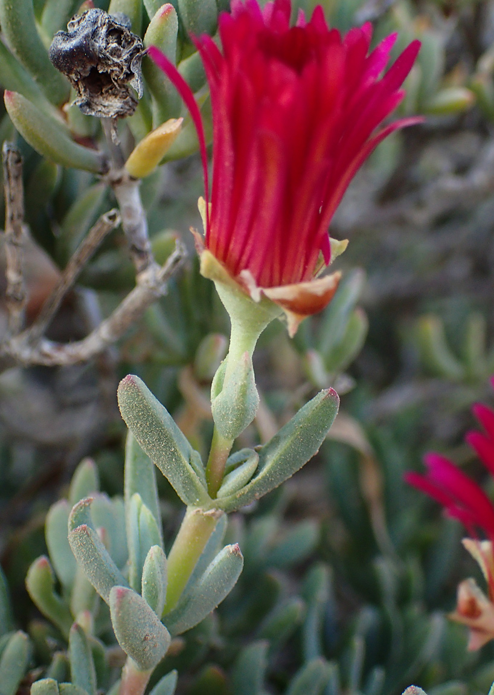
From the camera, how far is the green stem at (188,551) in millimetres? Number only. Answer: 85
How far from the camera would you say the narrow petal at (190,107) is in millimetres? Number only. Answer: 75
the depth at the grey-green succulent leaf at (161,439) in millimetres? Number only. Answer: 81
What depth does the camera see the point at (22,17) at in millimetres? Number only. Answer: 88
